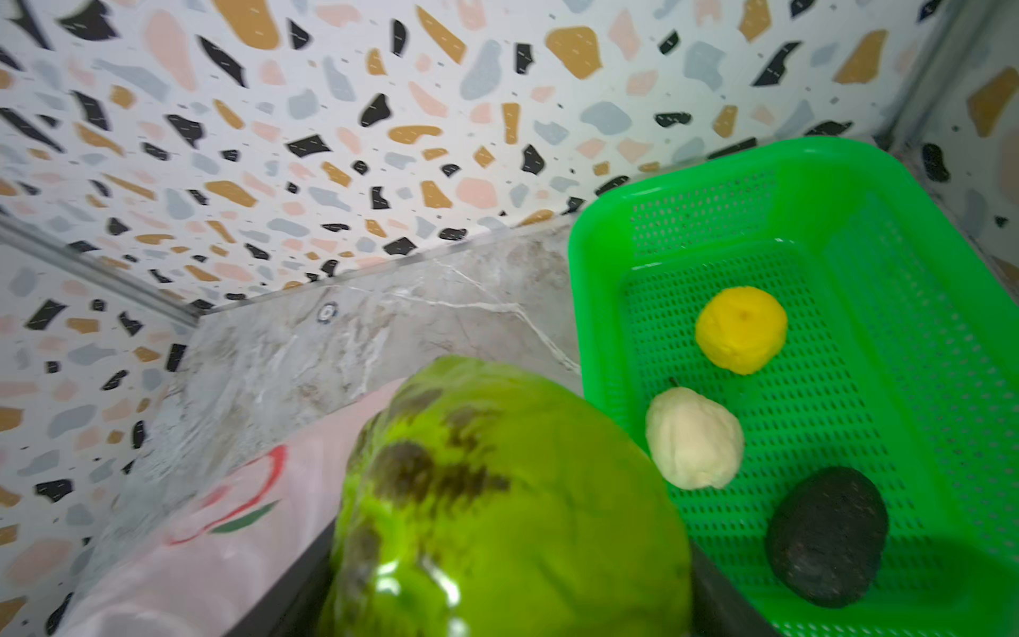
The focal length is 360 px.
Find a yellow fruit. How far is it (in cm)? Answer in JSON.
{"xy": [741, 324], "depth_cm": 29.9}
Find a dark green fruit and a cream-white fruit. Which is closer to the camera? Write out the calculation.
Dark green fruit: at (829, 521), depth ≈ 23.5 cm
Cream-white fruit: at (695, 434), depth ≈ 27.0 cm
Compare the depths: 23.5 < 27.0
Closer to the camera: dark green fruit
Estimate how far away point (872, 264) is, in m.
0.30
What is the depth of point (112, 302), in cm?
66.5
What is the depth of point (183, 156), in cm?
46.7
